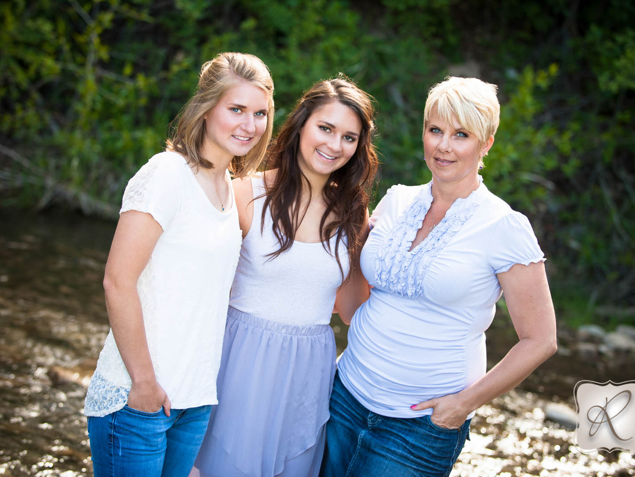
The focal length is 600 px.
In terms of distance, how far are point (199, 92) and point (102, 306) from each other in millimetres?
3468

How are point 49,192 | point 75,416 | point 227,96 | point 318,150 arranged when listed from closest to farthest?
point 227,96 → point 318,150 → point 75,416 → point 49,192

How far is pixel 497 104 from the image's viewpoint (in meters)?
2.12

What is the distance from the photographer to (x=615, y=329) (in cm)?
655

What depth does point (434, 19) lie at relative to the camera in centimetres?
917

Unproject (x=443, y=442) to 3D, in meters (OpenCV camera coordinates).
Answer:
(0.43, 0.69, 2.05)

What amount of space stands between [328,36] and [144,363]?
7534mm

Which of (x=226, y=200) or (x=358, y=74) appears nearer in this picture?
(x=226, y=200)

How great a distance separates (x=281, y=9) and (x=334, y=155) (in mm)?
6915

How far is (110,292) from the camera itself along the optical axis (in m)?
1.65

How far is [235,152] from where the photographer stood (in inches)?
76.6

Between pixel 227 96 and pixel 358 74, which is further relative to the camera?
pixel 358 74

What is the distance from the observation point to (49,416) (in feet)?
10.5

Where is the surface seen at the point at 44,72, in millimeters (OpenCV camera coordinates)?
(-3409, -2068, 7449)

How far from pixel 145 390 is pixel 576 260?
24.7 feet

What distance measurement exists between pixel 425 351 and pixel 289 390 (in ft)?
1.75

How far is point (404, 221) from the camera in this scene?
223 cm

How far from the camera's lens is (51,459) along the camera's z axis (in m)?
2.83

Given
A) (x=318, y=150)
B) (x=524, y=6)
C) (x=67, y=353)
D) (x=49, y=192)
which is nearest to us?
(x=318, y=150)

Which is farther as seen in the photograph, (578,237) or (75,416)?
(578,237)

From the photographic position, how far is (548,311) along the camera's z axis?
1.93 metres

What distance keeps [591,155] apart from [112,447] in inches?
331

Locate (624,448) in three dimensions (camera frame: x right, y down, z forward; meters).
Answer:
(1.31, 0.89, 2.57)
